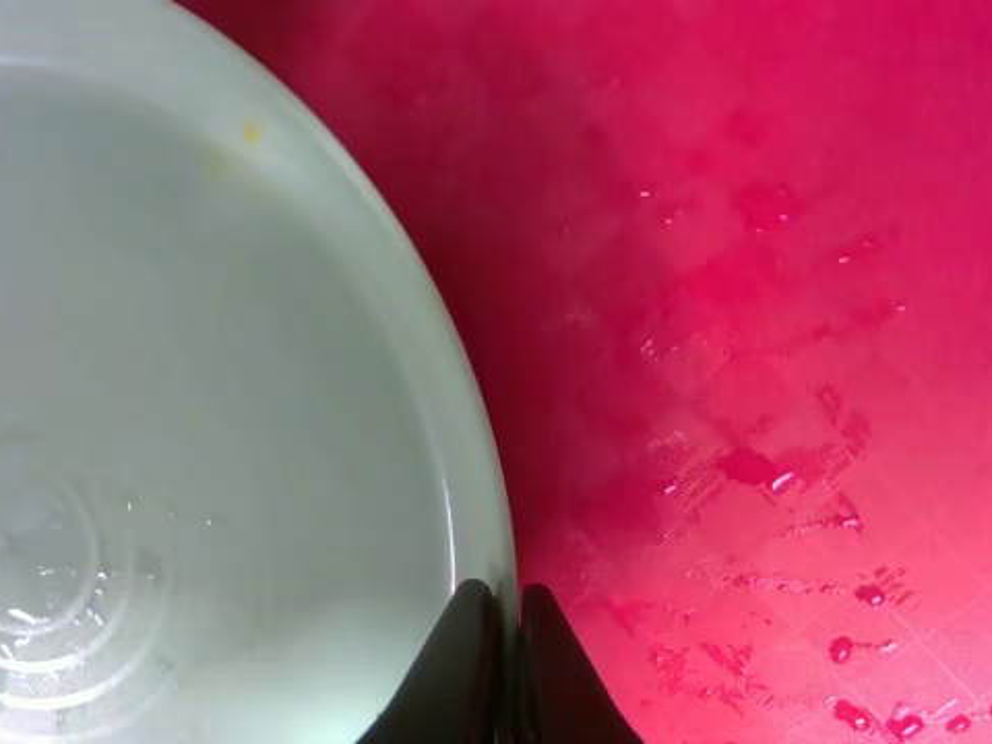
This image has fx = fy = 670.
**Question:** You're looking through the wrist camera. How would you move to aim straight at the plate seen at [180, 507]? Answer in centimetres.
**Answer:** Left by 5.6 centimeters and up by 0.1 centimeters

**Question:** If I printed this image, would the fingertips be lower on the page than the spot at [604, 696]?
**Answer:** No

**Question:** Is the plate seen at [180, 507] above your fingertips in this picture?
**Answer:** Yes

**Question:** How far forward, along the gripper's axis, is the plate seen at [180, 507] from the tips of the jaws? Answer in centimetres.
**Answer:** 2.4 centimeters

